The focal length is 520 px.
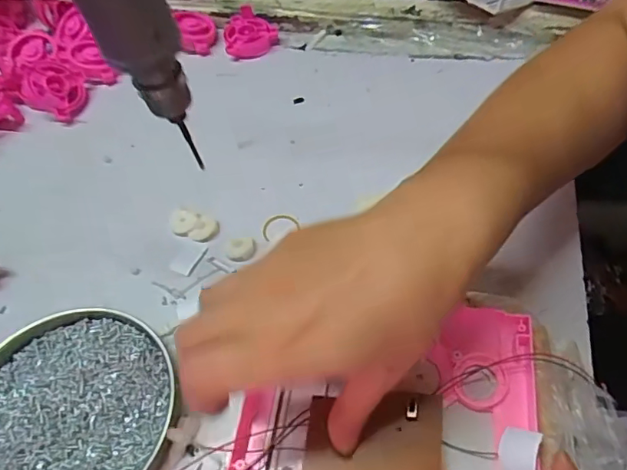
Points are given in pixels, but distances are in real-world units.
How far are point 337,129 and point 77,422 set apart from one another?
1.005 ft

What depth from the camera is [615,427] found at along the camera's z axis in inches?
10.38

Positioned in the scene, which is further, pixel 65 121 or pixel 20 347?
pixel 65 121

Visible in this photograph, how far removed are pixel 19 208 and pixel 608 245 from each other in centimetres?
96.6

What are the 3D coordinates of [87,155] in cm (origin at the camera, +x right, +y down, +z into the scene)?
(-19.9, -7.1, 48.6)

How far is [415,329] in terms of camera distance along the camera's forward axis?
21.1 cm

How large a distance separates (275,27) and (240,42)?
42mm

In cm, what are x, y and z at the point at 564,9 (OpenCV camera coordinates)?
(24.8, -22.2, 48.8)

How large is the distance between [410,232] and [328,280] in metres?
0.040

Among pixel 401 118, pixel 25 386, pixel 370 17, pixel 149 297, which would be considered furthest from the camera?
pixel 370 17

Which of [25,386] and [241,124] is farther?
[241,124]

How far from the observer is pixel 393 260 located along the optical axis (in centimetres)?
21.2

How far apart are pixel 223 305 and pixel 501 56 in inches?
15.58

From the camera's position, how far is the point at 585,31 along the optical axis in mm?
303

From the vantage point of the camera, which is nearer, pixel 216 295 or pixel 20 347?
pixel 216 295

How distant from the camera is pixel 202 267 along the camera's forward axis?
0.401 metres

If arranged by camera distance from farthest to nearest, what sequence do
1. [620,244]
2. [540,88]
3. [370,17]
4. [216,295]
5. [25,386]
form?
[620,244]
[370,17]
[25,386]
[540,88]
[216,295]

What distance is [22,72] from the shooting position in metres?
0.498

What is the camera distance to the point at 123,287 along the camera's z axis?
0.401 metres

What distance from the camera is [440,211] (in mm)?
222

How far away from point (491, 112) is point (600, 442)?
0.189 metres

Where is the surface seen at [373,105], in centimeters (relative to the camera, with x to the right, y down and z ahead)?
(5.9, -12.3, 48.8)

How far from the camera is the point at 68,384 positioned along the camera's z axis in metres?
0.340
